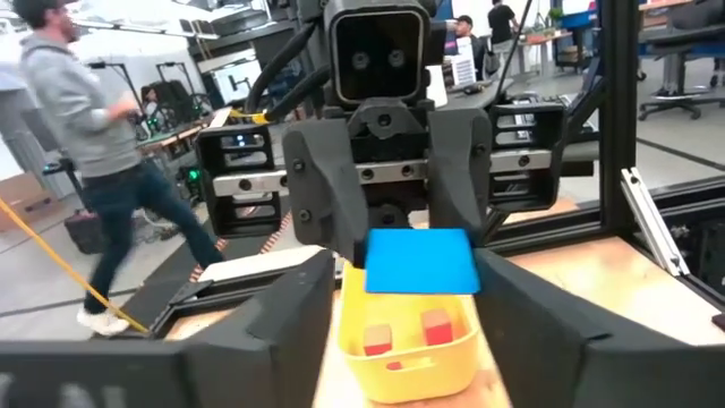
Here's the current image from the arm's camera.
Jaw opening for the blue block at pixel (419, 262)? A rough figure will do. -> Approximately 3 centimetres
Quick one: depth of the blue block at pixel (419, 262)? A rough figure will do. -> Approximately 10 centimetres
